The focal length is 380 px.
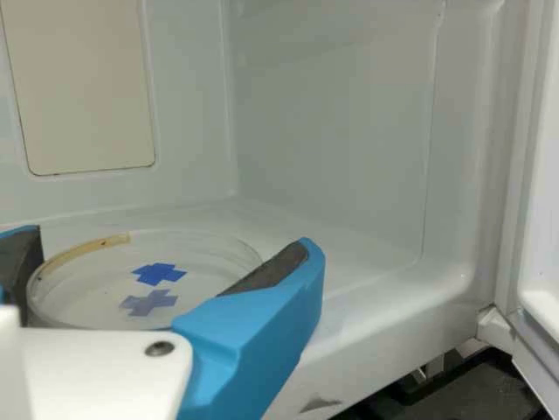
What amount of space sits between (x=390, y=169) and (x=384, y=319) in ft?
0.32

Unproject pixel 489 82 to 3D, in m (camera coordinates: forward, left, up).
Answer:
(0.180, -0.096, 0.059)

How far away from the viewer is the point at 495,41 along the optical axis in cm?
17.5

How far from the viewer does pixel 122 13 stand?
1.047 ft

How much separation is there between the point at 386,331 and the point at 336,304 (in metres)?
0.03

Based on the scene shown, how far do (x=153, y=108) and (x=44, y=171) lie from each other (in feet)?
0.34

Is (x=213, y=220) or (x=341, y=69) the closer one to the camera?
(x=341, y=69)

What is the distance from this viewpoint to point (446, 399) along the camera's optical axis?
0.625ft

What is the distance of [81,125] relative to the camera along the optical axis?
1.048 feet

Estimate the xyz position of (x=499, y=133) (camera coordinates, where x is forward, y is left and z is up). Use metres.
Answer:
(0.185, -0.104, 0.037)

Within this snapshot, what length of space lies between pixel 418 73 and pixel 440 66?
0.045 feet

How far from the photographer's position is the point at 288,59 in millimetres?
302

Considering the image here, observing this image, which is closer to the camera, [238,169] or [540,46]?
[540,46]

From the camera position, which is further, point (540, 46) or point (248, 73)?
point (248, 73)

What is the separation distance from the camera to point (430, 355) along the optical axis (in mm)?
196

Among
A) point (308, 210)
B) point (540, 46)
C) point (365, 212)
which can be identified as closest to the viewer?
point (540, 46)

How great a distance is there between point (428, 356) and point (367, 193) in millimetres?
104

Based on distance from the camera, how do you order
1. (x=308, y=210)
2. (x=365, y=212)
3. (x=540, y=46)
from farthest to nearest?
(x=308, y=210), (x=365, y=212), (x=540, y=46)

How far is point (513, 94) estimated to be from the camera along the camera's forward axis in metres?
0.18

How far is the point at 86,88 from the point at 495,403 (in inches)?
13.87

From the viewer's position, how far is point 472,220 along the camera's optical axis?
0.651 feet

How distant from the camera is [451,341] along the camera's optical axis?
205mm

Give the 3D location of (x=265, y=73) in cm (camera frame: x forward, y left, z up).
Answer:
(33.0, 1.5, 11.8)
